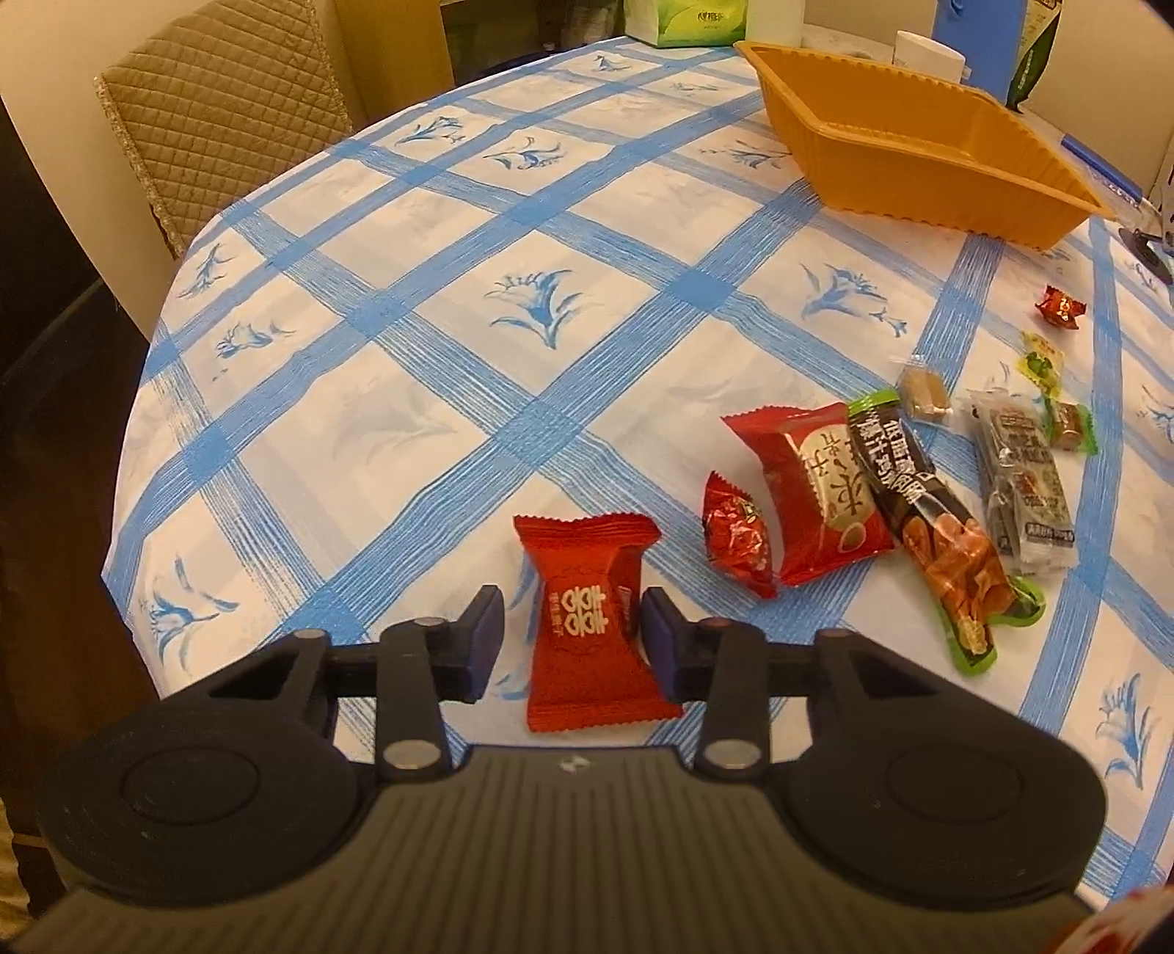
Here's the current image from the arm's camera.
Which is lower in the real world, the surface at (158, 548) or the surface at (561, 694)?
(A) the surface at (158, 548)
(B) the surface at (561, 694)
A
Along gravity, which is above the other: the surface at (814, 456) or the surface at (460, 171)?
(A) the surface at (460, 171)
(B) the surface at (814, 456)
B
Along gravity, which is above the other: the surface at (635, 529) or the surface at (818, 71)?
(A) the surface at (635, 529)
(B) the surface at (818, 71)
B
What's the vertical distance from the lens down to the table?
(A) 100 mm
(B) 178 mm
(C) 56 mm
B
